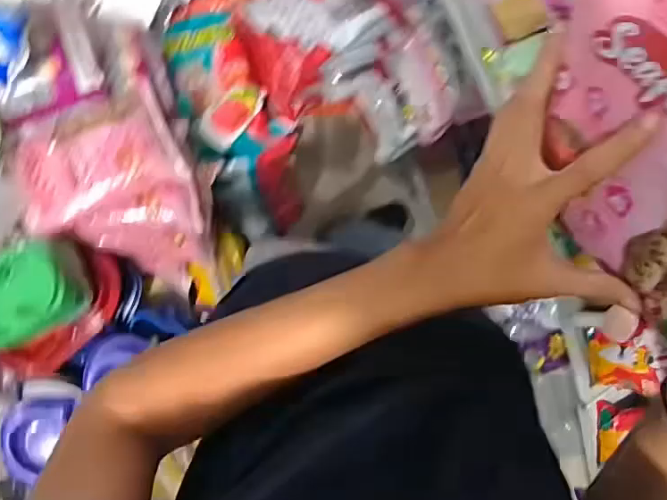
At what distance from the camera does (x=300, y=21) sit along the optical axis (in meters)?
1.01

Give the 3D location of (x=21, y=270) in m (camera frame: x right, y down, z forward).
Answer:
(-0.444, 0.035, 0.696)

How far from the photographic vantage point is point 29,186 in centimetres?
80.3

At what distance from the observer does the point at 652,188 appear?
26.8 centimetres

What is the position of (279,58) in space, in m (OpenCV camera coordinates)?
(-0.099, -0.367, 1.007)

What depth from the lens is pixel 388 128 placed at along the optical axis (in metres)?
1.23

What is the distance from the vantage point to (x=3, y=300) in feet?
2.24

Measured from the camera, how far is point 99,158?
79.0cm

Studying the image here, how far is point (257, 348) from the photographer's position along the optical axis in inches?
13.54

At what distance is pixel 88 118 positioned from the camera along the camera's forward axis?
80.4 centimetres

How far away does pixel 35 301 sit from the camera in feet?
2.23

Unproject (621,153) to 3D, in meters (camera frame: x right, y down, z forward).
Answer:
(0.153, -0.048, 0.258)
